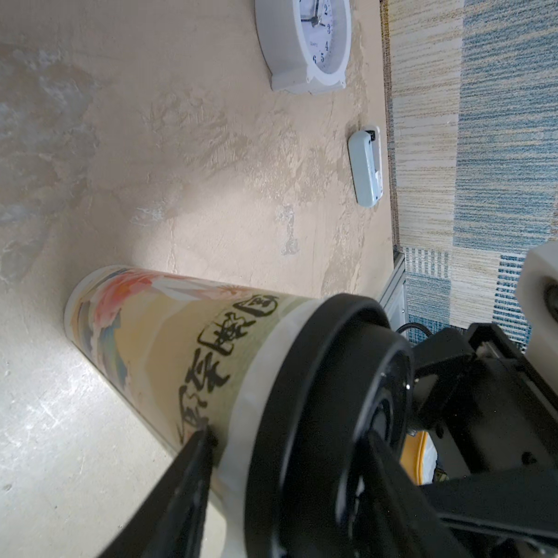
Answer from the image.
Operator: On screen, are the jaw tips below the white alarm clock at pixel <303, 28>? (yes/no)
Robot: Yes.
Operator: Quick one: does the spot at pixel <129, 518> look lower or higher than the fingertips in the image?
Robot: Lower.
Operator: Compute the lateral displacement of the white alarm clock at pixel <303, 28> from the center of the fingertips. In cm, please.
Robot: 1.5 right
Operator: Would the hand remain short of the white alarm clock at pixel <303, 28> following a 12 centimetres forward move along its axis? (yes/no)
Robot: Yes.
